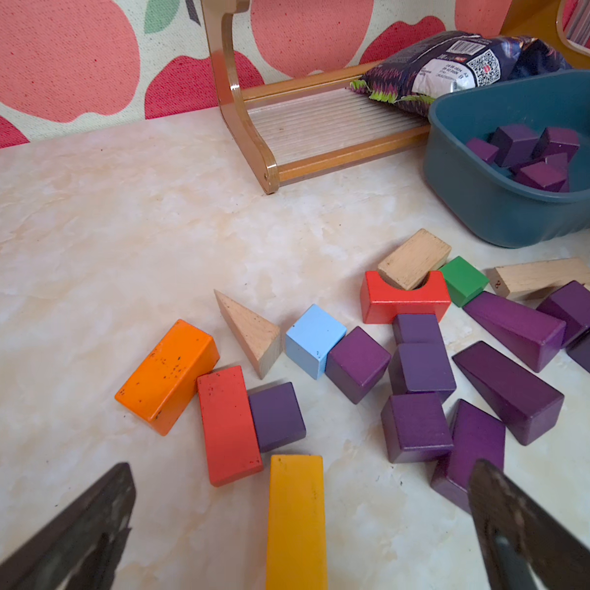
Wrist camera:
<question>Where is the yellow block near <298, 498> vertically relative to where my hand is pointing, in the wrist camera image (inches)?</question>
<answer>3.3 down</answer>
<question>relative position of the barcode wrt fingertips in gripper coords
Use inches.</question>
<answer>7.5 right; 5.7 up; 14.8 forward</answer>
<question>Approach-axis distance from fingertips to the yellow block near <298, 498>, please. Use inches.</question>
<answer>1.8</answer>
